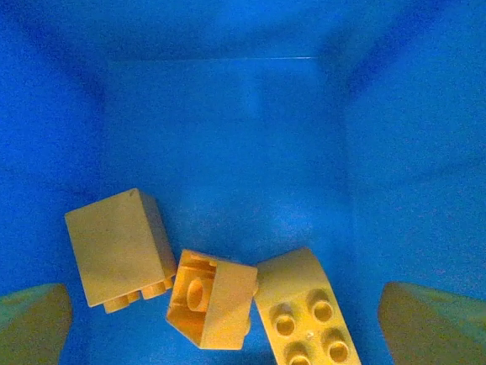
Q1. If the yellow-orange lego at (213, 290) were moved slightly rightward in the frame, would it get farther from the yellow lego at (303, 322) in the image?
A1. no

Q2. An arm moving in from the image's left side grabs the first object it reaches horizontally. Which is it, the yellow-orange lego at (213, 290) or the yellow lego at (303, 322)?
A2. the yellow-orange lego

